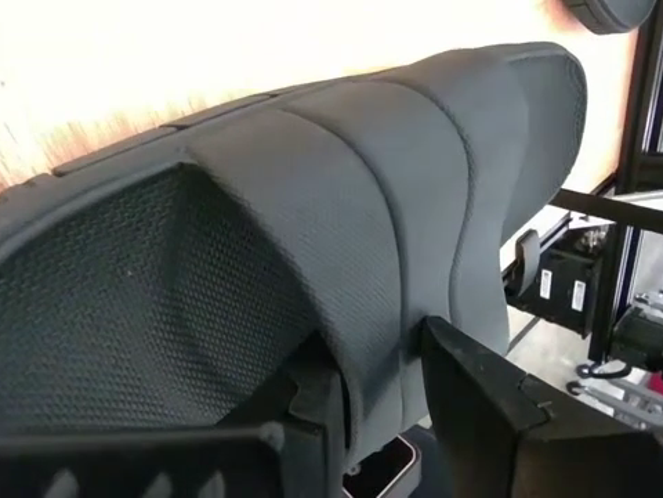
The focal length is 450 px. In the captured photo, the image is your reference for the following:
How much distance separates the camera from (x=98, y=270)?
88mm

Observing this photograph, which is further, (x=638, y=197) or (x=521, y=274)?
(x=638, y=197)

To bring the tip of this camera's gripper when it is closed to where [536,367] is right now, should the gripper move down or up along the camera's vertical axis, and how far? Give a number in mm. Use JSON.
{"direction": "down", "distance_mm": 787}

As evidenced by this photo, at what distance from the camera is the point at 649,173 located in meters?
0.46

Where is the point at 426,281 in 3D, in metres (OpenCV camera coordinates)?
(0.023, 0.008, 0.107)

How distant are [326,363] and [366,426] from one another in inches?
1.16

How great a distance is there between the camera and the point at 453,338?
0.295ft

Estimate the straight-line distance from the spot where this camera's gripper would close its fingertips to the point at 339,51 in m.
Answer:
0.13

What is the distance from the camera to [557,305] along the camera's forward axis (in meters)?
0.60

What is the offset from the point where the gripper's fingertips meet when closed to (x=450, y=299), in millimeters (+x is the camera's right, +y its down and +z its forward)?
(18, -7, 8)

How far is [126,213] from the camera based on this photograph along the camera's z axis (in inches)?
3.46

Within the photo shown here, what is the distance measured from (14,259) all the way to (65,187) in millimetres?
16

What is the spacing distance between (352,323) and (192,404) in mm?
42

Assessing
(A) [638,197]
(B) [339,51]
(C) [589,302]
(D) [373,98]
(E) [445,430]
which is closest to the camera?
(E) [445,430]

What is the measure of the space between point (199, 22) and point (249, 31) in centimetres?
1.9

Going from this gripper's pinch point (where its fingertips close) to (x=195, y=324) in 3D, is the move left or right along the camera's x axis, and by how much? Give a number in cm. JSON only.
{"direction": "left", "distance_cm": 4.3}

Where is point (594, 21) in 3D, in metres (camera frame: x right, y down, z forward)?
(0.186, -0.161, 0.309)

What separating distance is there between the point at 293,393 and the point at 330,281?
2.7cm

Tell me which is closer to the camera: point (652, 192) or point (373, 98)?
point (373, 98)

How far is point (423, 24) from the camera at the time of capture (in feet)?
0.72

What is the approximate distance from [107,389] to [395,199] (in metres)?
0.07

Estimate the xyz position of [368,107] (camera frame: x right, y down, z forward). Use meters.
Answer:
(0.009, -0.033, 0.103)

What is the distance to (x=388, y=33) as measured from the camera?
20.5 centimetres

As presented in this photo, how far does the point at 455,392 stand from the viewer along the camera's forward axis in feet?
0.26

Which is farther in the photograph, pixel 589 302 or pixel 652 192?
pixel 589 302

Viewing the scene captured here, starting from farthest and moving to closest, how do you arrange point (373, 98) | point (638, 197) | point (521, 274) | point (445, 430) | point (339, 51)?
point (638, 197) → point (521, 274) → point (339, 51) → point (373, 98) → point (445, 430)

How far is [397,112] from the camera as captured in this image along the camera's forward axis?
0.10 metres
